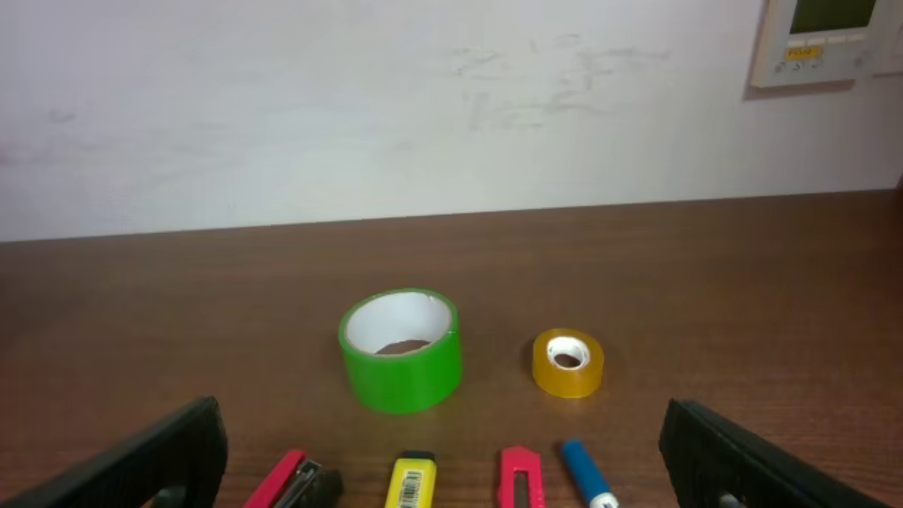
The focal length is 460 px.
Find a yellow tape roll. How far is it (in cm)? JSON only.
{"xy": [566, 353], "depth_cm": 35.9}
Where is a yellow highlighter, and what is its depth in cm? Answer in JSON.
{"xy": [412, 484], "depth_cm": 26.1}
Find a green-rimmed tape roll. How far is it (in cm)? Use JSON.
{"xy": [402, 381], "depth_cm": 31.3}
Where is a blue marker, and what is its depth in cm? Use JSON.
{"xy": [587, 477], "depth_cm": 25.9}
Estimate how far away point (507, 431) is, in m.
0.307
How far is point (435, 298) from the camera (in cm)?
36.5
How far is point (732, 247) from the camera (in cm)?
49.3
